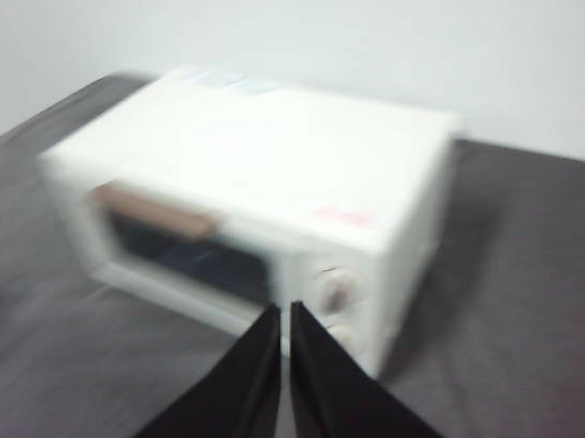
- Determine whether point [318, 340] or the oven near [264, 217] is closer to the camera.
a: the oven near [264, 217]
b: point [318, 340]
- b: point [318, 340]
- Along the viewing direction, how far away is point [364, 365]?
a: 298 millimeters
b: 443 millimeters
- b: 443 millimeters
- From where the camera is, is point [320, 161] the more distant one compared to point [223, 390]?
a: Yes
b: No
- a: Yes
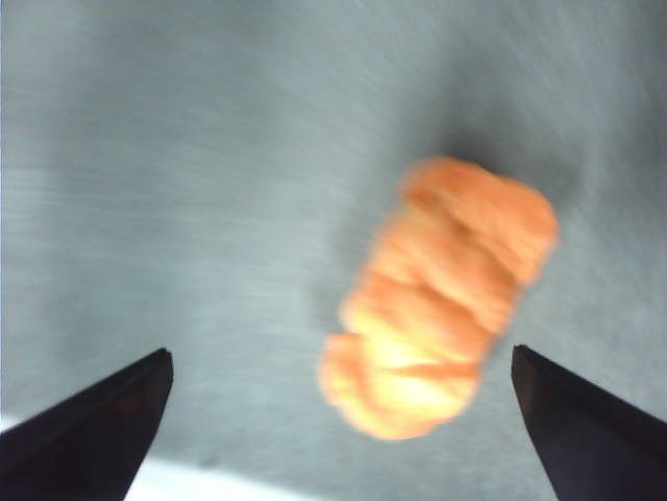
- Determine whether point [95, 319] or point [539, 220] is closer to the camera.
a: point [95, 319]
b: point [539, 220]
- b: point [539, 220]
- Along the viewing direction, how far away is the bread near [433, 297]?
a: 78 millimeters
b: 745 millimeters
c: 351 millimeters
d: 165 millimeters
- d: 165 millimeters
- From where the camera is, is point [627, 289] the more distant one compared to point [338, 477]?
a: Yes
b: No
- b: No
